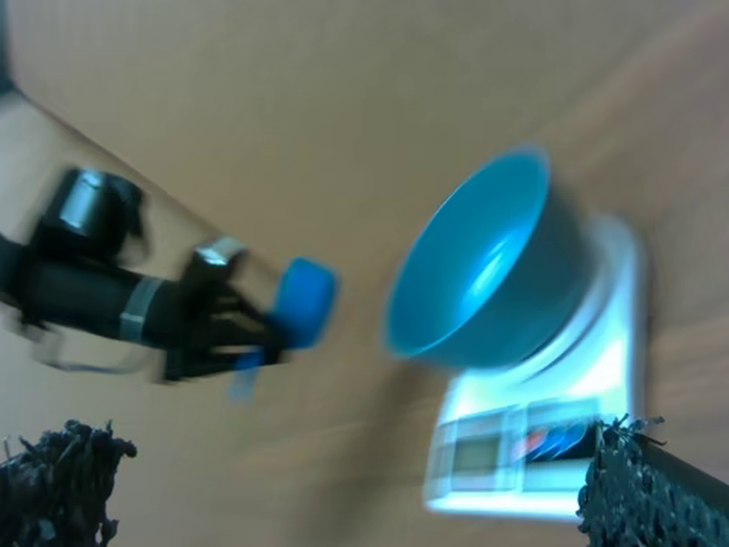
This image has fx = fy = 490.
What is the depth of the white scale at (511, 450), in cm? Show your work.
True span ≈ 20.5 cm
Edges: (475, 515), (638, 244)
Apparent span = √((638 − 475)² + (515 − 244)²) = 316 px
Distance = focal length × true span ÷ apparent span = 490 × 20.5 ÷ 316 = 31.8 cm
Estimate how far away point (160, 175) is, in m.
0.99
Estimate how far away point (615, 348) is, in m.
0.28
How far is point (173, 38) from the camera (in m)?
0.73
